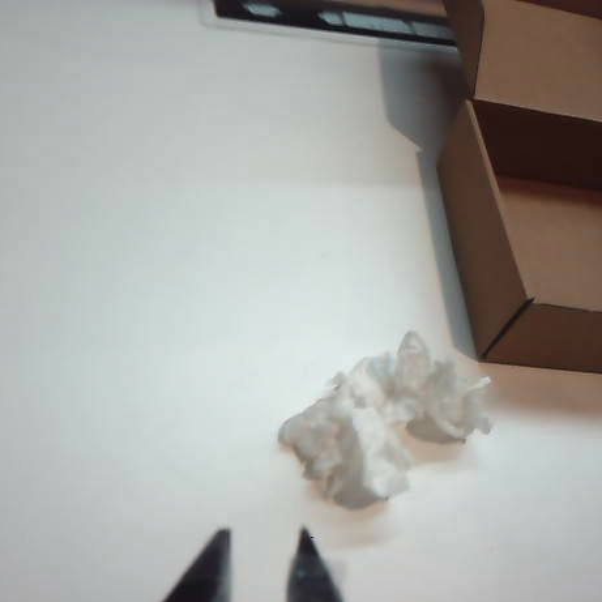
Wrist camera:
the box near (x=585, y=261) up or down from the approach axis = down
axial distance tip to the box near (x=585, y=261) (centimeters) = 34.7
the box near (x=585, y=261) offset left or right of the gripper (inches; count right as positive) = 8.0
